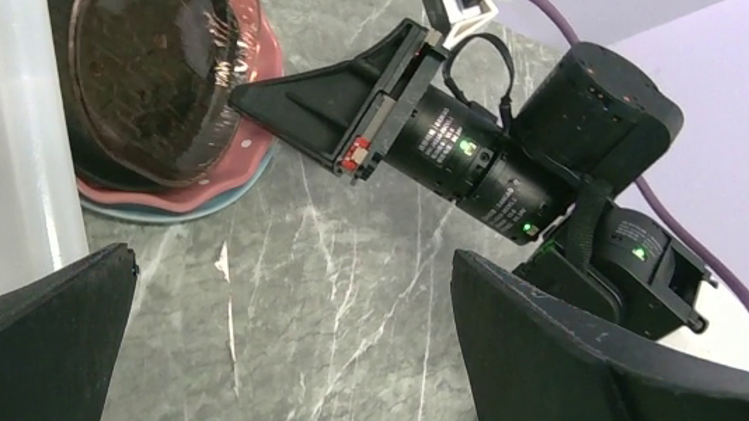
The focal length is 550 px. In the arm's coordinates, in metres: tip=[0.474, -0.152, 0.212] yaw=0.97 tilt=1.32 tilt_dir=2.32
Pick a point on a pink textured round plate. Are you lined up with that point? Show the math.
Pink textured round plate: at (248, 148)
Where the gripper would land, going straight down: (65, 323)
Offset right in the picture: about 0.087 m
Offset up in the picture: about 0.118 m
Picture right, in the arm's axes = (cos(yaw), sin(yaw)) = (cos(0.97), sin(0.97)) = (0.565, 0.825)
Picture up, in the arm's axes = (-sin(yaw), cos(yaw)) = (-0.825, 0.565)
Move = offset right * picture right + offset up * picture up = 0.087 * (0.565, 0.825) + 0.118 * (-0.825, 0.565) = (-0.048, 0.138) m
Goal = tip + move = (0.474, -0.152) + (-0.048, 0.138) = (0.426, -0.014) m
Distance to move = sqrt((-0.048)^2 + 0.138^2) = 0.146 m
Lined up (within 0.02 m)? 0.146 >= 0.02, so no
